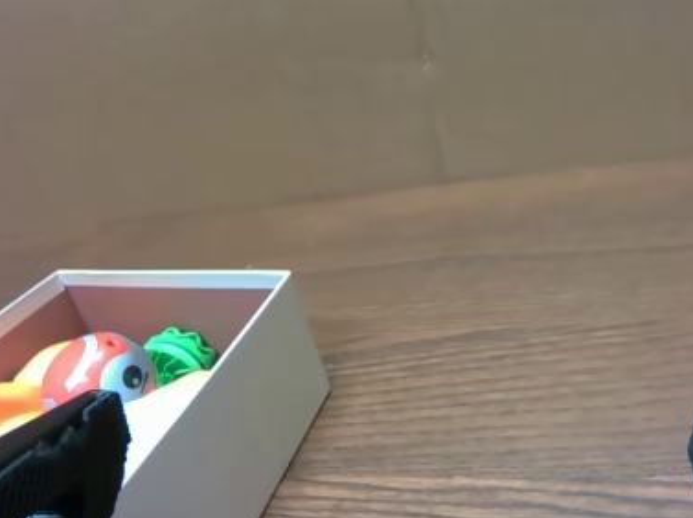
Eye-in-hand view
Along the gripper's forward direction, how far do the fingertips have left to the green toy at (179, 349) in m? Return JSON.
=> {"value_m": 0.229}
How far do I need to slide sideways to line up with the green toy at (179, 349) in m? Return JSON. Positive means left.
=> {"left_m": 0.140}
